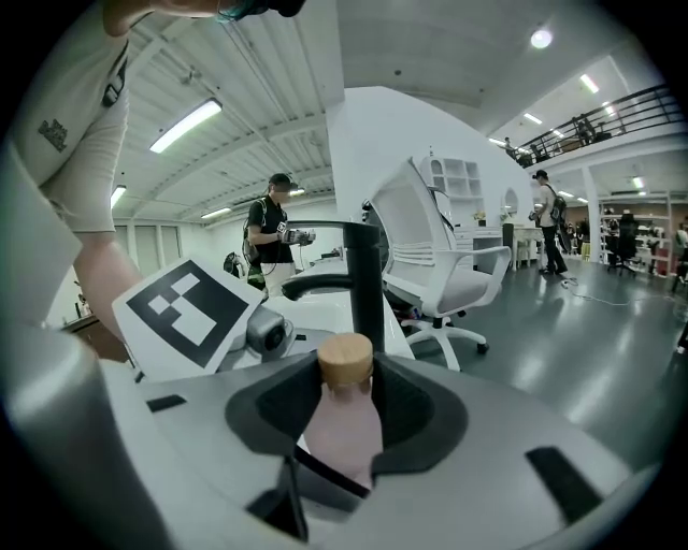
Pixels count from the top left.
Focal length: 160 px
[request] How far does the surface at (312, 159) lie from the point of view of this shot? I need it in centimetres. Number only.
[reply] 309.0
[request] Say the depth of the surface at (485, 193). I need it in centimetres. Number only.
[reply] 209.5
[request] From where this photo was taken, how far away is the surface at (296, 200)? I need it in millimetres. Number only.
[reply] 4535
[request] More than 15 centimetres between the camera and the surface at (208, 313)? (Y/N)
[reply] N
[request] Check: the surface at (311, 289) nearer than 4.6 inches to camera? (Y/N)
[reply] N
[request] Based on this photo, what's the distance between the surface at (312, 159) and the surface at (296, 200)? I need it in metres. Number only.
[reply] 1.662
